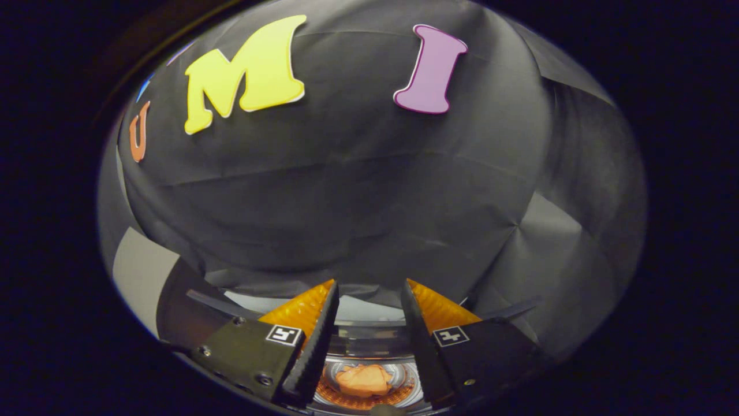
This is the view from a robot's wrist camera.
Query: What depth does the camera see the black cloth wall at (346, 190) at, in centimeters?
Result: The black cloth wall at (346, 190) sits about 49.1 cm away.
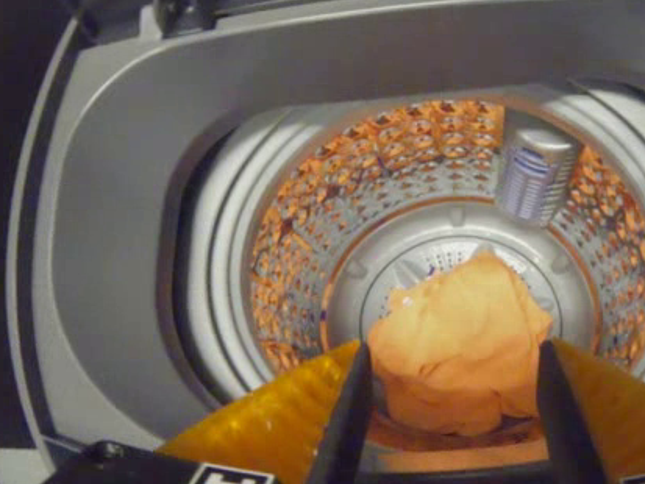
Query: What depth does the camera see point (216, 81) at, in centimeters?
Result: Point (216, 81) sits about 21.7 cm away.
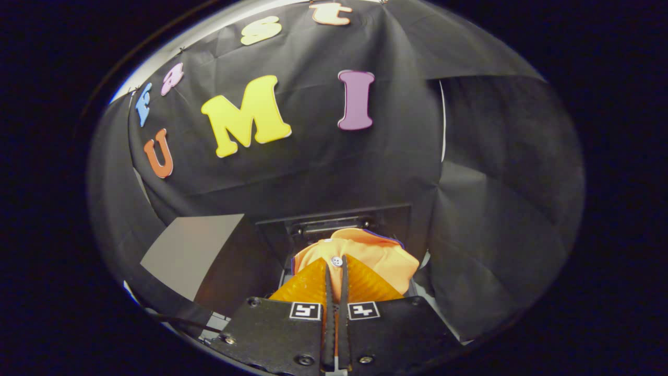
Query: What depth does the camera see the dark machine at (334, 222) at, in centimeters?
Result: The dark machine at (334, 222) sits about 33.1 cm away.
